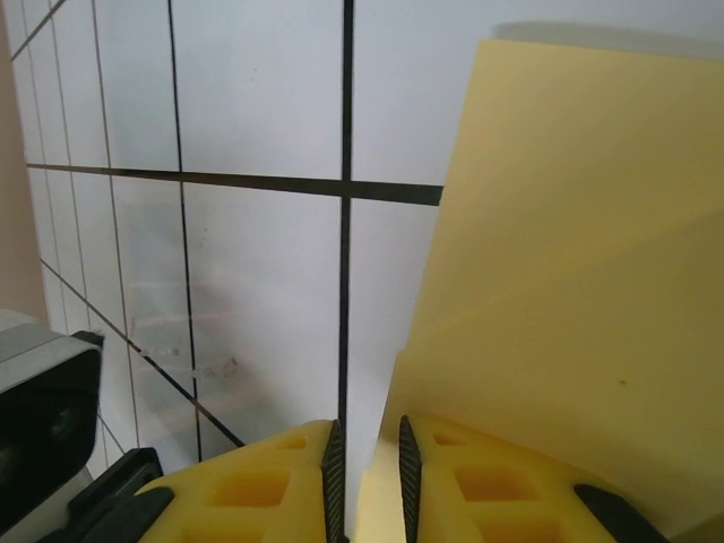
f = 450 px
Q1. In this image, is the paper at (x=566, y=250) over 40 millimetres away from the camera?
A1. Yes

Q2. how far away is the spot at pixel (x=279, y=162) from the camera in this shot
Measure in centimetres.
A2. 12.6 centimetres, roughly.

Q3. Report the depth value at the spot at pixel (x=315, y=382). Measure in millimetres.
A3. Roughly 129 millimetres.

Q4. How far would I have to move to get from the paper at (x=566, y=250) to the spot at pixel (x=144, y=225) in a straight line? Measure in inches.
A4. About 8.1 inches.

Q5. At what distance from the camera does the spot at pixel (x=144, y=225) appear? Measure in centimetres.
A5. It's about 21.9 centimetres away.

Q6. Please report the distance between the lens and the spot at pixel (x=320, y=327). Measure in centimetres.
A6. Somewhere near 12.3 centimetres.

